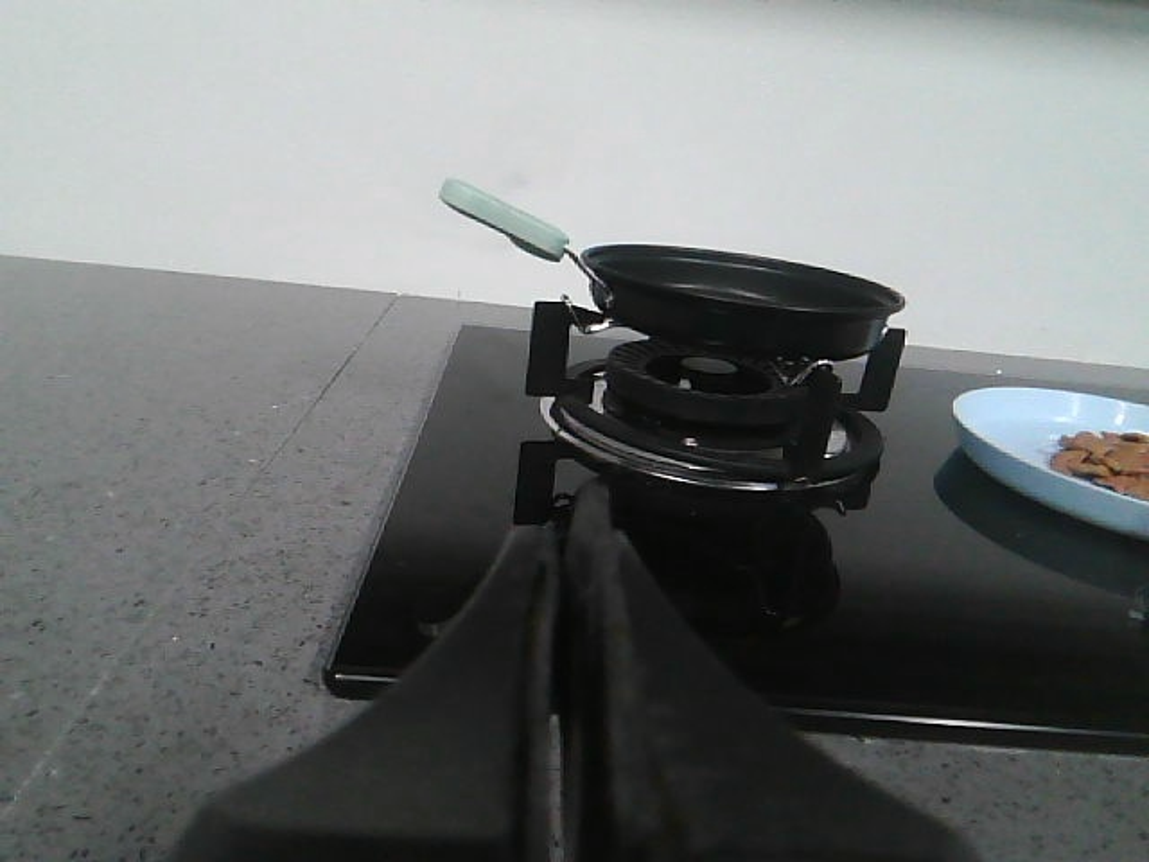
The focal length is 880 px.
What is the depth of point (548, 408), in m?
0.464
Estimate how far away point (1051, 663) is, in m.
0.297
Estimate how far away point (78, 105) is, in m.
0.670
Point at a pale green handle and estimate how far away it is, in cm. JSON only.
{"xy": [505, 216], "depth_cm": 37.5}
